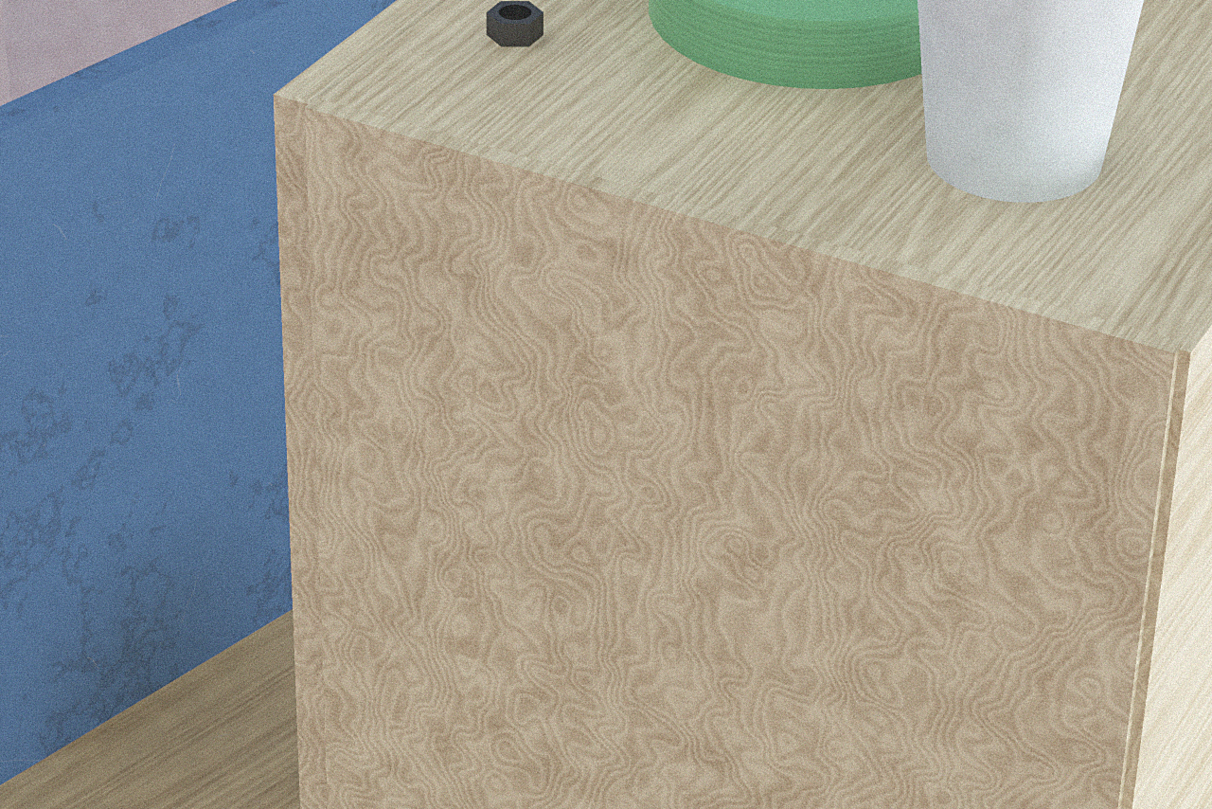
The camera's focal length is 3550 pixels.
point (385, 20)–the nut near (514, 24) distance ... 0.047 m
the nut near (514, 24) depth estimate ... 1.137 m
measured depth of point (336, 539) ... 1.191 m
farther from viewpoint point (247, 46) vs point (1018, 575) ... point (247, 46)
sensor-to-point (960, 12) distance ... 1.031 m
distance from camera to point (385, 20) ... 1.156 m
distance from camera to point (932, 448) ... 1.051 m
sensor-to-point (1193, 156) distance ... 1.089 m
